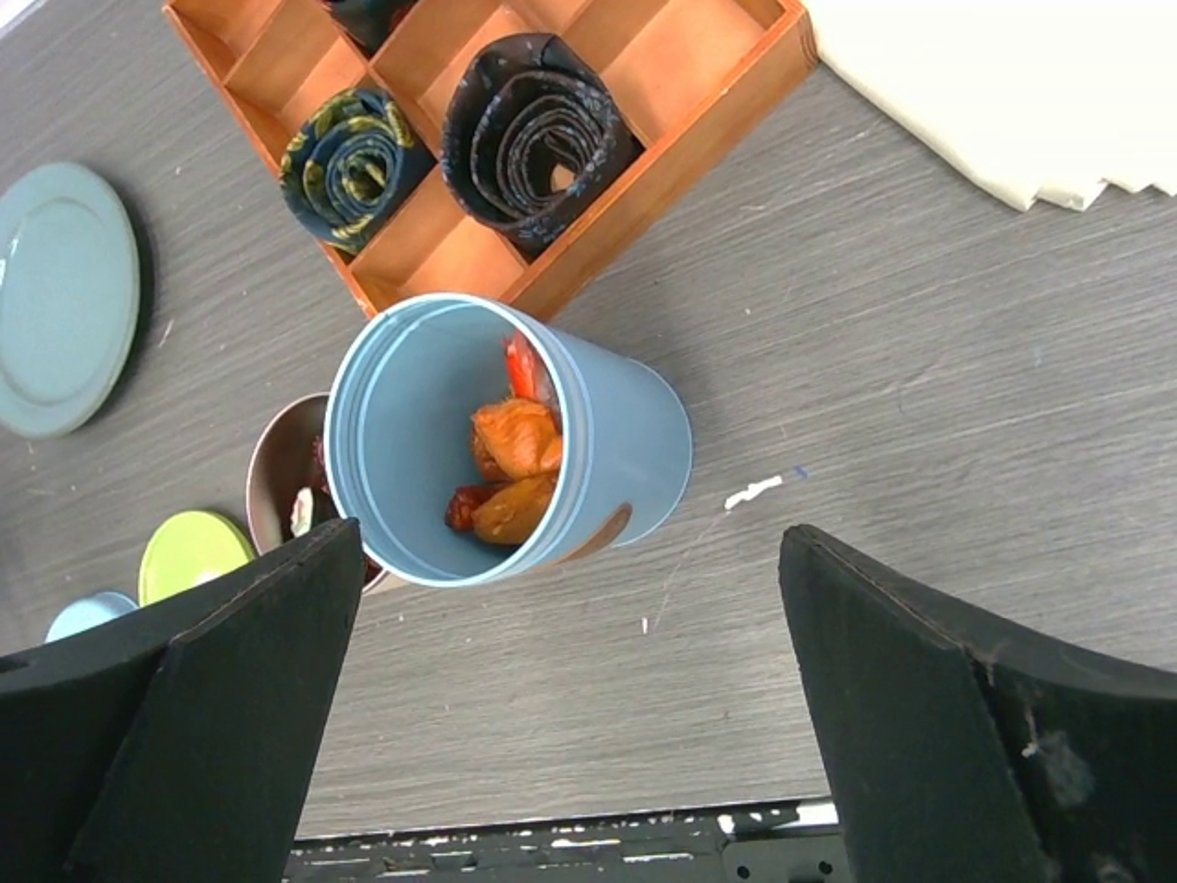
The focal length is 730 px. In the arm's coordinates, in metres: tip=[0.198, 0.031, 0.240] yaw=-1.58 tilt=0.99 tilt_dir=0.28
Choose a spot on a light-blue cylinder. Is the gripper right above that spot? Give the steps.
Light-blue cylinder: at (423, 366)
Spot straight below the gripper: (759, 510)
Error right in the picture ≈ -0.120 m
Error up in the picture ≈ 0.062 m
Picture right, in the arm's axes = (cos(yaw), sin(yaw)) = (cos(-1.58), sin(-1.58)) = (-0.009, -1.000)
Picture up, in the arm's axes = (-sin(yaw), cos(yaw)) = (1.000, -0.009)
Move = error right * picture right + error up * picture up = -0.120 * (-0.009, -1.000) + 0.062 * (1.000, -0.009) = (0.063, 0.119) m
New position = tip + move = (0.198, 0.031) + (0.063, 0.119) = (0.261, 0.150) m
Length of the move = sqrt(0.063^2 + 0.119^2) = 0.135 m
Lined up (within 0.02 m)? 0.135 >= 0.02, so no
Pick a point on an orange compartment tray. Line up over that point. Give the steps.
Orange compartment tray: at (692, 72)
Spot straight below the gripper: (759, 510)
Error right in the picture ≈ -0.030 m
Error up in the picture ≈ 0.231 m
Picture right, in the arm's axes = (cos(yaw), sin(yaw)) = (cos(-1.58), sin(-1.58)) = (-0.009, -1.000)
Picture up, in the arm's axes = (-sin(yaw), cos(yaw)) = (1.000, -0.009)
Move = error right * picture right + error up * picture up = -0.030 * (-0.009, -1.000) + 0.231 * (1.000, -0.009) = (0.231, 0.028) m
New position = tip + move = (0.198, 0.031) + (0.231, 0.028) = (0.429, 0.059) m
Length of the move = sqrt(0.231^2 + 0.028^2) = 0.233 m
Lined up before the move (within 0.02 m)? 0.233 >= 0.02, so no
